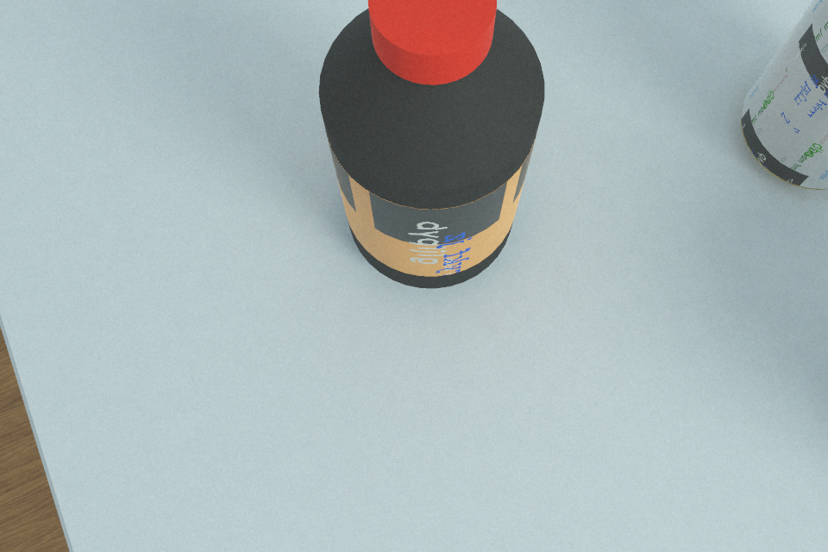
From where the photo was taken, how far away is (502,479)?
29.1 centimetres

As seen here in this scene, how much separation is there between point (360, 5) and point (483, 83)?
0.510 ft

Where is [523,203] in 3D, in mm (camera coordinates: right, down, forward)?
(41, -27, 321)

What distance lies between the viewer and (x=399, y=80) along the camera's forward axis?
20.9 centimetres

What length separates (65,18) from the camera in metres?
0.349

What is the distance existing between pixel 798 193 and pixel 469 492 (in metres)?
0.167

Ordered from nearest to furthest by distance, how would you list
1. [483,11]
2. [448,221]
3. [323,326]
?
[483,11]
[448,221]
[323,326]

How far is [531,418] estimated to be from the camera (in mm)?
297

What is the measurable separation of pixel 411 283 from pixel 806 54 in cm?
15.0

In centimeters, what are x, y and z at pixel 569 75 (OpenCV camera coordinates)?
(6.2, -8.0, 33.8)

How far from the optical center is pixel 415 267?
29.0cm

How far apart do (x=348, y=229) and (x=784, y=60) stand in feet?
0.534

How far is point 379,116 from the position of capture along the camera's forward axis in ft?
0.711

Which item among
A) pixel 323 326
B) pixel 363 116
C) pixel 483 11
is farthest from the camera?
pixel 323 326

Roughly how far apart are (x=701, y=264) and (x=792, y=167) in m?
0.047

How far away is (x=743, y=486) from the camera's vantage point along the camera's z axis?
28.9 centimetres

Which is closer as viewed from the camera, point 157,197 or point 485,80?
point 485,80

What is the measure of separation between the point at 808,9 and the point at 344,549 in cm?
23.3

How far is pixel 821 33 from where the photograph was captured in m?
0.259

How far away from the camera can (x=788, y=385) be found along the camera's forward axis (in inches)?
11.78

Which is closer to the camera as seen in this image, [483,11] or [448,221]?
[483,11]

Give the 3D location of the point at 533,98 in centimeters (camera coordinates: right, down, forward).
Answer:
(3.2, -4.8, 22.9)

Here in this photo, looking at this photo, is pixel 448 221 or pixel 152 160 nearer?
pixel 448 221
